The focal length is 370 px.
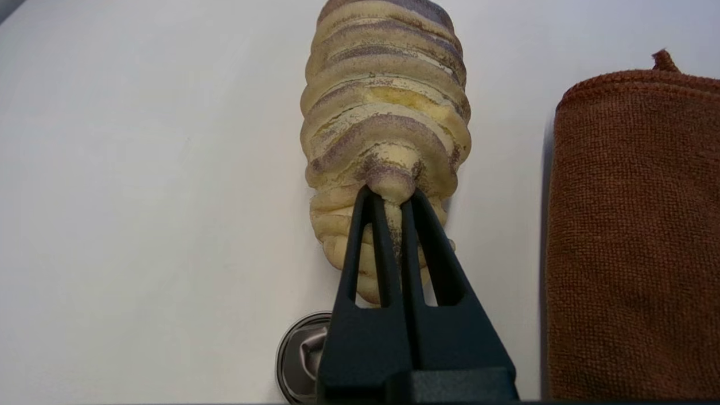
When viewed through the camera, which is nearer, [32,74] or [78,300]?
[78,300]

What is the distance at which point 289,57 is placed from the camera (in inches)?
8.42

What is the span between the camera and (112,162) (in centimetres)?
18.6

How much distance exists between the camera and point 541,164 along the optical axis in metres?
0.177

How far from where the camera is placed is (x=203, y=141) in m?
0.189

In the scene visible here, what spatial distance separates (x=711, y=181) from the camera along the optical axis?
0.127 m

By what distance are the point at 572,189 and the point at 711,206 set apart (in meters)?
0.042

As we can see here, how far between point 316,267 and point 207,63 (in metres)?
0.139

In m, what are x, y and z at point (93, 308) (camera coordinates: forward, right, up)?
(0.154, -0.111, -0.044)

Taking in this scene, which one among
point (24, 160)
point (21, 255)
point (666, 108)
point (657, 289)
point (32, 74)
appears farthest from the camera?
point (32, 74)

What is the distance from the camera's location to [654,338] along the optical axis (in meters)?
0.110

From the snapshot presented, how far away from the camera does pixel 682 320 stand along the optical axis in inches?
4.35

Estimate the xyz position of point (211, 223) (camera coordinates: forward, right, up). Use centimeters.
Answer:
(16.9, -6.8, -1.0)

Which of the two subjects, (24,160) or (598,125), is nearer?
(598,125)

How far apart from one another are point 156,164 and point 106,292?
0.208ft

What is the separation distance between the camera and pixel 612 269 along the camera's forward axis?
12.3cm

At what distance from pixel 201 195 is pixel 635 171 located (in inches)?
7.11

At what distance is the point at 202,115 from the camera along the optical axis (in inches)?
7.77

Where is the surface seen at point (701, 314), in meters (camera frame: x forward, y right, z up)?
(0.110, 0.104, -0.034)

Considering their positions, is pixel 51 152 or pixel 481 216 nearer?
pixel 481 216

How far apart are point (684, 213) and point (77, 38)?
0.317 meters

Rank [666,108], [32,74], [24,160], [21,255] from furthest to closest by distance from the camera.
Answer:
[32,74] → [24,160] → [21,255] → [666,108]

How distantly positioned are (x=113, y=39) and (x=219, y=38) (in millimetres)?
65
